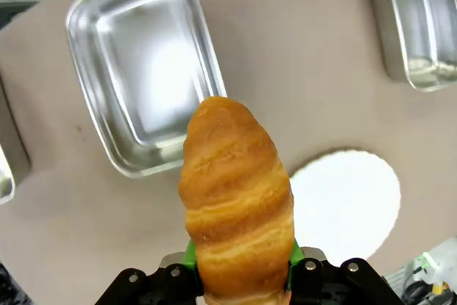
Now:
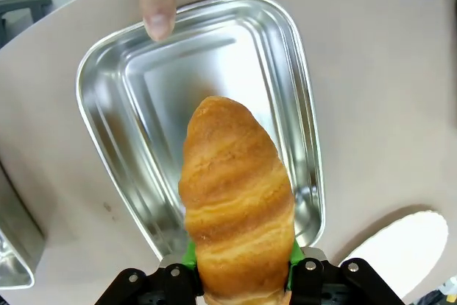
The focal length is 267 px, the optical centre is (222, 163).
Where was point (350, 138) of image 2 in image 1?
[265, 73]
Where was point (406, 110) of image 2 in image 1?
[317, 53]
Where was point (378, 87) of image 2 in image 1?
[285, 33]
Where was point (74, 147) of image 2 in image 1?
[61, 82]
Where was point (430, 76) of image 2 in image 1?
[339, 25]
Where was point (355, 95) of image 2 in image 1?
[265, 39]
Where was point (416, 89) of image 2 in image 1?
[325, 35]
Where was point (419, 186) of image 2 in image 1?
[350, 126]
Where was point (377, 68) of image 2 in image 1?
[282, 19]
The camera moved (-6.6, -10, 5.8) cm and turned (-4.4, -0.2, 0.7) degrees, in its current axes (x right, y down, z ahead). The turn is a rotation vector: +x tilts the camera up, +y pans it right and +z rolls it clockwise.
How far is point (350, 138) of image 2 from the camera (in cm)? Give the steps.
Same point in image 1: (265, 73)
Lens distortion: too large to triangulate
Depth ≈ 21.8 cm
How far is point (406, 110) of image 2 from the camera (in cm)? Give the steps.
Same point in image 1: (317, 53)
Lens distortion: too large to triangulate
Depth ≈ 21.0 cm
